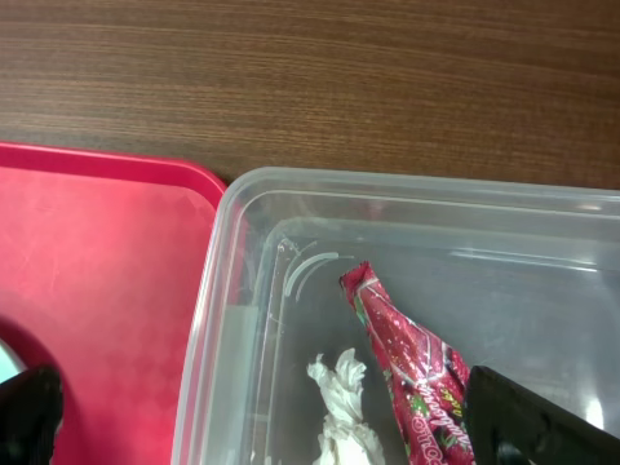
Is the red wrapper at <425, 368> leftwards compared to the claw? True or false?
false
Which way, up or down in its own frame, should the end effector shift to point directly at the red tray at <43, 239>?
down
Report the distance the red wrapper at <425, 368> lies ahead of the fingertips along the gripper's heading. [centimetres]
9.3
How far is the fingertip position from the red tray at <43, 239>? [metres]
0.231
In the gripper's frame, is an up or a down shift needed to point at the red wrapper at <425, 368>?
down
